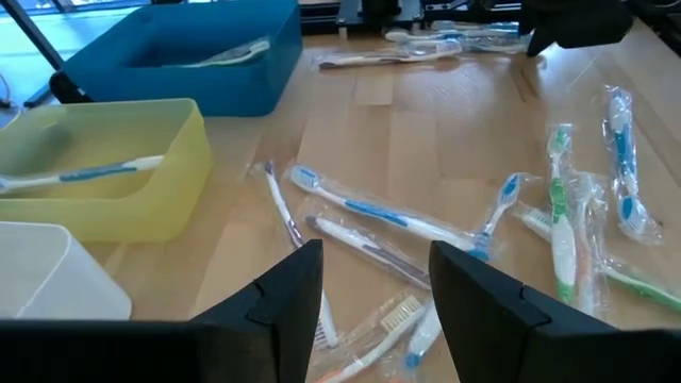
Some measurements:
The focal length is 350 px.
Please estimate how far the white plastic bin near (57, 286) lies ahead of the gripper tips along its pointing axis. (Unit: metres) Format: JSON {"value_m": 0.065}
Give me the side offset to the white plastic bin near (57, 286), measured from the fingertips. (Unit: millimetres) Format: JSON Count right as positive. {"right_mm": -171}
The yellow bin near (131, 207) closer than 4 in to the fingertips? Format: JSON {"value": false}
